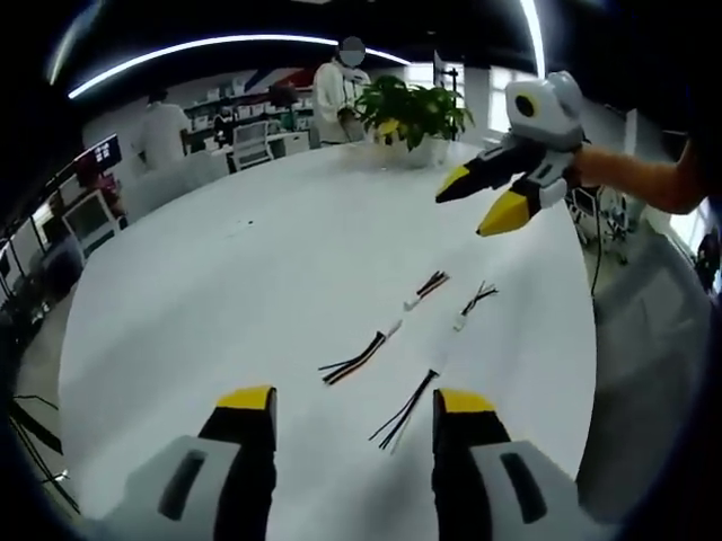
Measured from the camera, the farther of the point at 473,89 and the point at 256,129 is the point at 473,89.
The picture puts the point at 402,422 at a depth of 15.2 centimeters.
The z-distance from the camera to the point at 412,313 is 23.7 centimeters.
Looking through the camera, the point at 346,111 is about 114.9 centimeters away.
